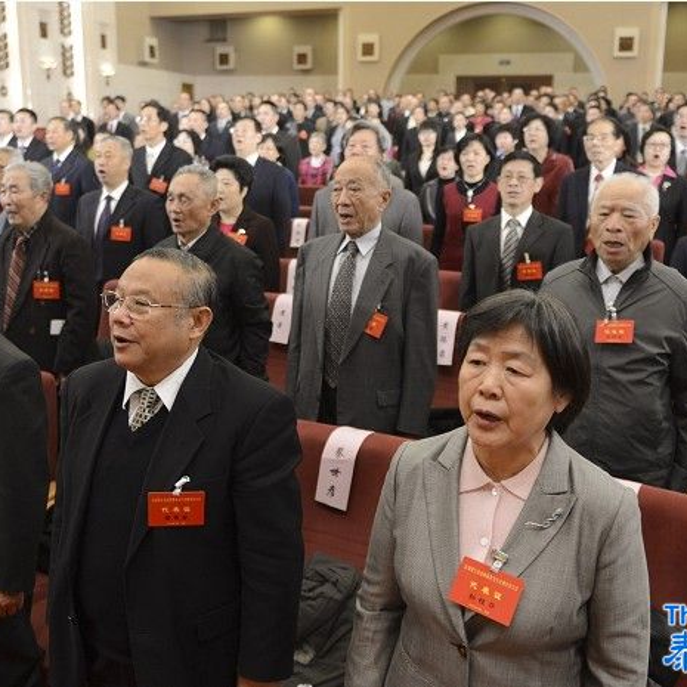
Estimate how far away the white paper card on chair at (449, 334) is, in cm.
363.1
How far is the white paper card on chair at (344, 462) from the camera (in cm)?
236.5
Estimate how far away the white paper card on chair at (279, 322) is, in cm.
373.6
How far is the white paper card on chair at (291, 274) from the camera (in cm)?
440.6
